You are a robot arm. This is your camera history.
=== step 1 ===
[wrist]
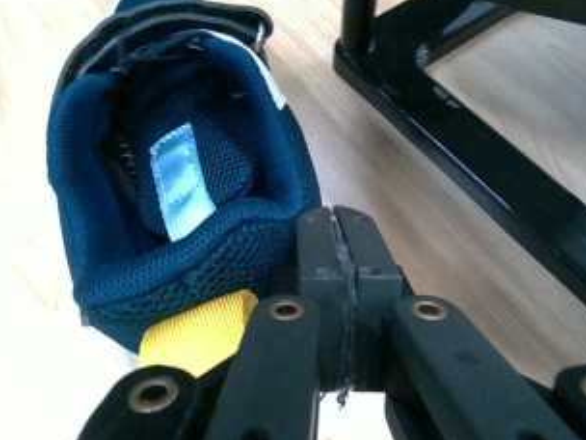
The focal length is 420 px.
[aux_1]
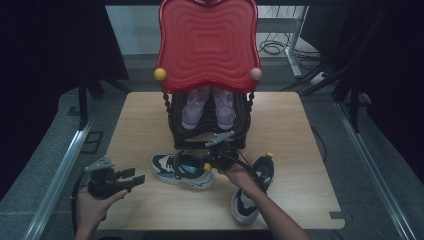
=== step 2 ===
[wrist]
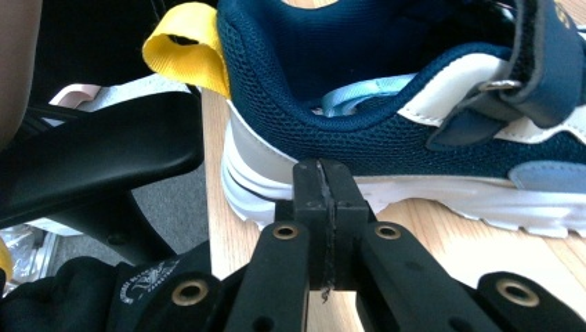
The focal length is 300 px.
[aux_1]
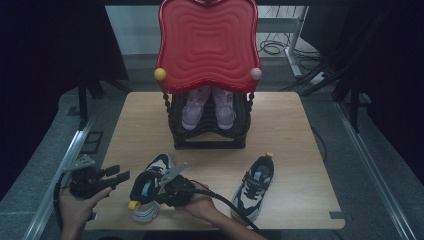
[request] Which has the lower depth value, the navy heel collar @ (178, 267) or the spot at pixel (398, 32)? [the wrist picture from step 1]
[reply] the navy heel collar @ (178, 267)
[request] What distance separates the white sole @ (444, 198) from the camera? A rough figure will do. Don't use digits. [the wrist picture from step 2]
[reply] fourteen centimetres
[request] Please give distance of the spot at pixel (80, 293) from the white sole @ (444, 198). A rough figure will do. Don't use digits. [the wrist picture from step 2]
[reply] twenty-seven centimetres
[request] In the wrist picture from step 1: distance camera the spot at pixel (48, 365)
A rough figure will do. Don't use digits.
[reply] seventeen centimetres
